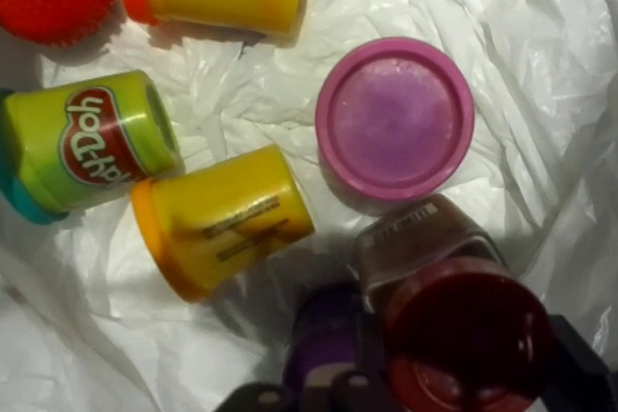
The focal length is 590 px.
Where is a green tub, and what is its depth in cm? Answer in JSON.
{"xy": [76, 140], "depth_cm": 20.5}
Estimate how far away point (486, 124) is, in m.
0.232
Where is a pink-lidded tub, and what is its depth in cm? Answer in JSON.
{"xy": [397, 121], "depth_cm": 19.4}
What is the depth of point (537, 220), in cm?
23.3
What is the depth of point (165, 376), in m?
0.266
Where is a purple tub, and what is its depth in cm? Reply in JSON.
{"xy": [327, 344], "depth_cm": 21.2}
